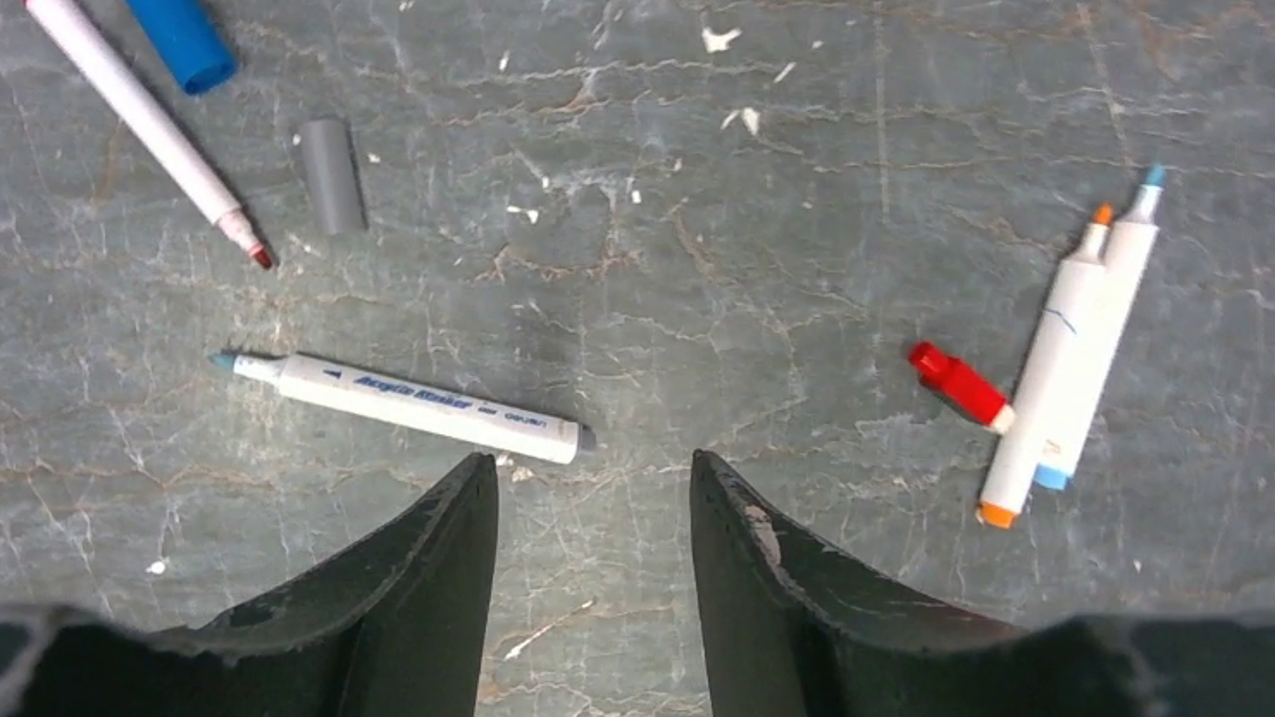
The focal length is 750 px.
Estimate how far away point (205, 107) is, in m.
0.200
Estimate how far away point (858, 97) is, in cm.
22.9
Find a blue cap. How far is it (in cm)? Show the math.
Pixel: (166, 6)
Opposite edges: (149, 35), (198, 4)
Apparent size = sqrt((198 - 149)^2 + (35 - 4)^2) = 58 px
Actual size ≈ 1.4 cm
Distance from the camera = focal length * actual size / apparent size = 750 * 1.4 / 58 = 18.1 cm
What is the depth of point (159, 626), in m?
0.221
